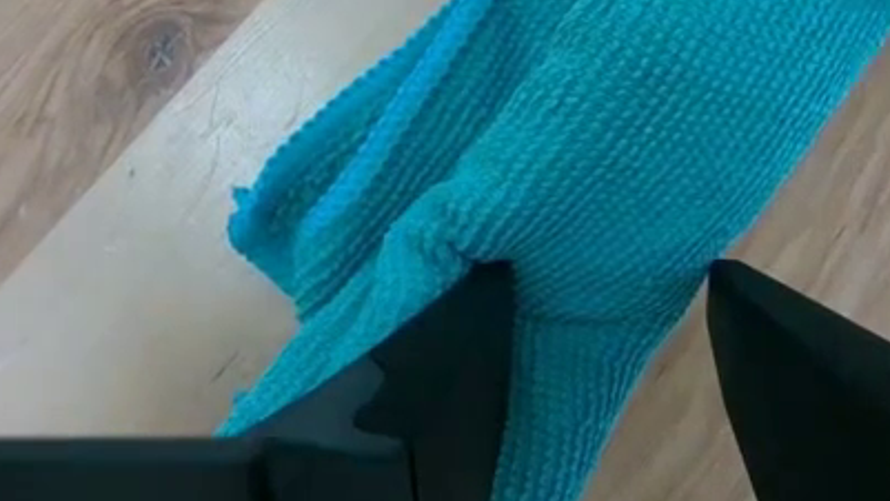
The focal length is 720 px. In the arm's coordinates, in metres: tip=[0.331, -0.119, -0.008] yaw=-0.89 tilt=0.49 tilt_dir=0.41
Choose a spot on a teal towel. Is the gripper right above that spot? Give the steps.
Teal towel: pixel (664, 96)
Spot straight below the gripper: (602, 292)
Gap right in the picture ≈ 0.004 m
Gap up in the picture ≈ 0.025 m
Picture right, in the arm's axes = (cos(yaw), sin(yaw)) = (cos(-0.89), sin(-0.89)) = (0.629, -0.777)
Picture up, in the arm's axes = (-sin(yaw), cos(yaw)) = (0.777, 0.629)
Move = gap right × picture right + gap up × picture up = 0.004 × (0.629, -0.777) + 0.025 × (0.777, 0.629) = (0.022, 0.013) m
New position = tip + move = (0.331, -0.119) + (0.022, 0.013) = (0.353, -0.106) m
Distance to move = √(0.022² + 0.013²) = 0.026 m
Lined up (within 0.02 m)? 0.026 ≥ 0.02, so no
